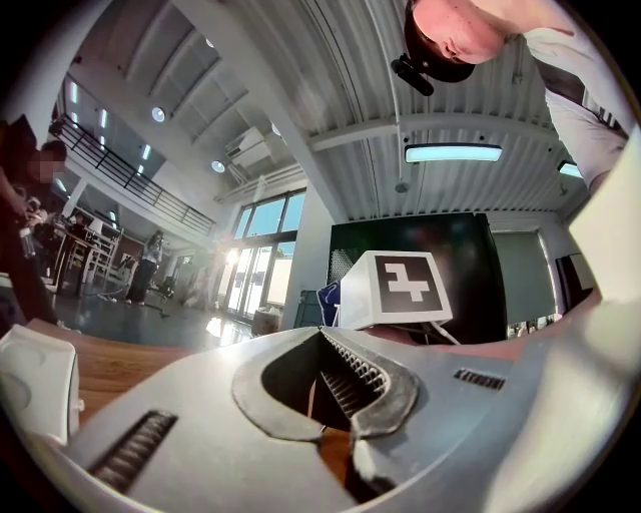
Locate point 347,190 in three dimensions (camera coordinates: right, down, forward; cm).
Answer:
(47.3, -108.2, 246.1)

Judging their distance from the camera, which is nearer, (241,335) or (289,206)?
(241,335)

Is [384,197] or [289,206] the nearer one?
[384,197]

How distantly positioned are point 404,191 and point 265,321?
11.589 feet

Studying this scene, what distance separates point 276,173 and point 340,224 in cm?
527.6

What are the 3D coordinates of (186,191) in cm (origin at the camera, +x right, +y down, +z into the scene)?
(-518.2, -243.8, 457.0)

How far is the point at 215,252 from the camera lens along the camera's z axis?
17.997ft

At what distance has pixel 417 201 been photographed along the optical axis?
242.1 cm

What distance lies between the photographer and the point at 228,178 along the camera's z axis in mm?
5760

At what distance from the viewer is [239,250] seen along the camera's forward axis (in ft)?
17.194

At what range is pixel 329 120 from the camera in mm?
1402

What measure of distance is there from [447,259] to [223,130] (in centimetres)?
680.2

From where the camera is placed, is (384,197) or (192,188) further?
(192,188)

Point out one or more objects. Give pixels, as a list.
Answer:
- fridge [486,271]

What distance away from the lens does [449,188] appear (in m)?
1.963

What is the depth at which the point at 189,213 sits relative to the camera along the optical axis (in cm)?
491.1

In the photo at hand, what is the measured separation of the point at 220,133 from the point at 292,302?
624.1 cm

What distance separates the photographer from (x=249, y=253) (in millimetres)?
4920
